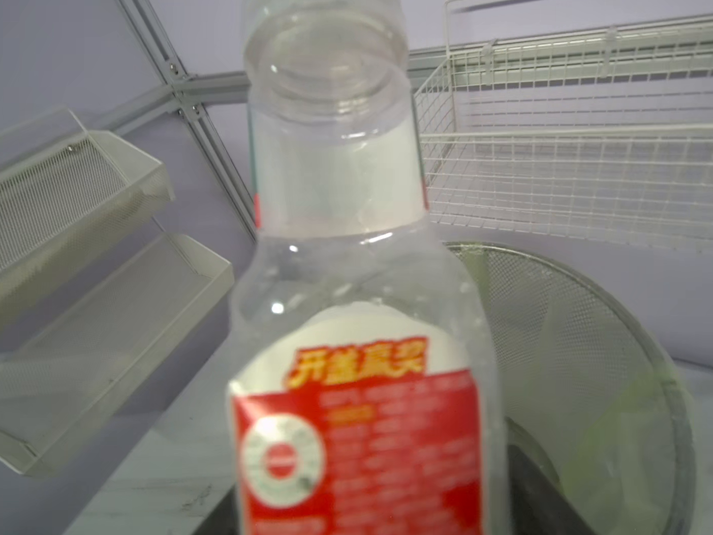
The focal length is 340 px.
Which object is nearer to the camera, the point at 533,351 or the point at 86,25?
the point at 533,351

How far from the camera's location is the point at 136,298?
0.597m

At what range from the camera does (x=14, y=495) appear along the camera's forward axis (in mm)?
537

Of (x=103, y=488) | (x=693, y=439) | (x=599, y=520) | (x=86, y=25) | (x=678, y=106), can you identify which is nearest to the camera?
(x=693, y=439)

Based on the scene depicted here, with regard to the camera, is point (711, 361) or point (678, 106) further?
point (711, 361)

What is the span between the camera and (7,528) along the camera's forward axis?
537 mm

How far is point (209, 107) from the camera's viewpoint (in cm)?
63.3

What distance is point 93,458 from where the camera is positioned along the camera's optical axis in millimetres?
611

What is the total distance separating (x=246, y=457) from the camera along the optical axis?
0.059 metres

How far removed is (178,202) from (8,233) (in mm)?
234

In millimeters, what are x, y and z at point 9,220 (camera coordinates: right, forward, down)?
(-430, 469, -53)

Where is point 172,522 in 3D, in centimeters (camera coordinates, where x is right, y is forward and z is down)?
(-25.9, 50.8, 33.7)

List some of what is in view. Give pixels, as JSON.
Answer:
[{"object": "bottle", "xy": [364, 290]}]

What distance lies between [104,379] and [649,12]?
2.587 feet

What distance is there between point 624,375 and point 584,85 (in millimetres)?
252

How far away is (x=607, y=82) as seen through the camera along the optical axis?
30.0 centimetres

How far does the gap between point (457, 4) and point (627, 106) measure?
18.7 centimetres

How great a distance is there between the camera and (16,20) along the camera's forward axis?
46.7cm
